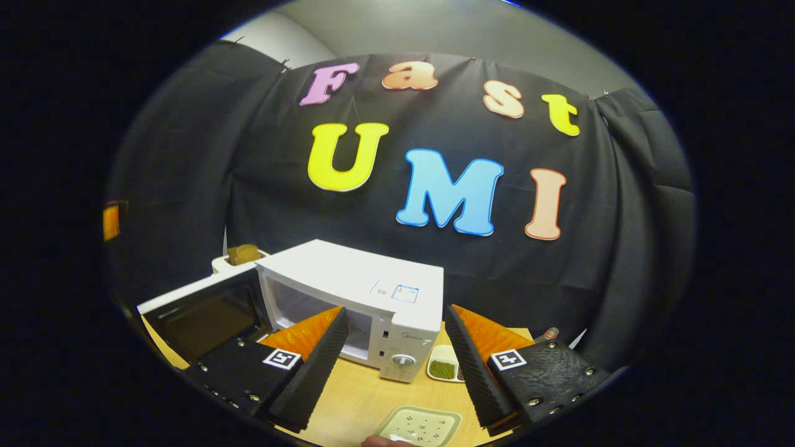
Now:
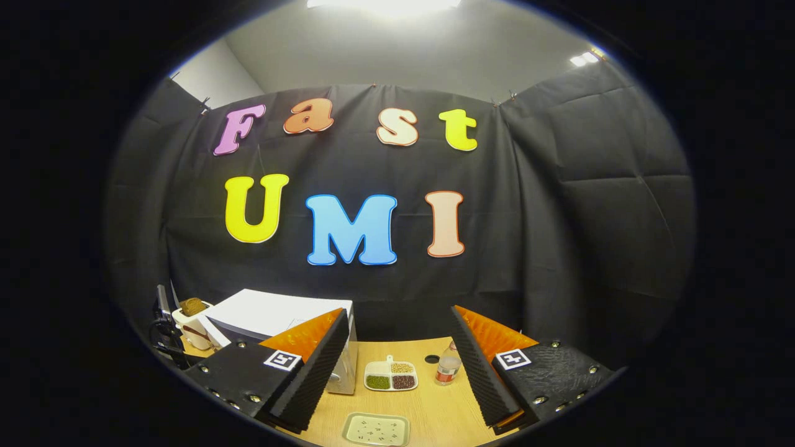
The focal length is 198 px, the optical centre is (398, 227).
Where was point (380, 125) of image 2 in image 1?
[486, 94]
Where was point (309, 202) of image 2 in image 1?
[409, 155]
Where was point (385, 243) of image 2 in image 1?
[484, 211]
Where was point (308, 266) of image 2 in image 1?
[395, 224]
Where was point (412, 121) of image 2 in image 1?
[517, 97]
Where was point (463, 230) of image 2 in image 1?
[562, 214]
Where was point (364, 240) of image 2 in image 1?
[463, 204]
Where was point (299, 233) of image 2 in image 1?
[392, 187]
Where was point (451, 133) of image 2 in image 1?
[555, 115]
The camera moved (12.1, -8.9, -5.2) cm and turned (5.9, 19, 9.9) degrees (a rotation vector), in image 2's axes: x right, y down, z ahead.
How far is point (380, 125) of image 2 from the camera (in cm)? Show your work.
In image 1: (486, 94)
Lens distortion: too large to triangulate
Estimated depth ≈ 76.8 cm
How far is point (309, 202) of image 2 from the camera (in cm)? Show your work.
In image 1: (409, 155)
Lens distortion: too large to triangulate
Estimated depth ≈ 69.9 cm
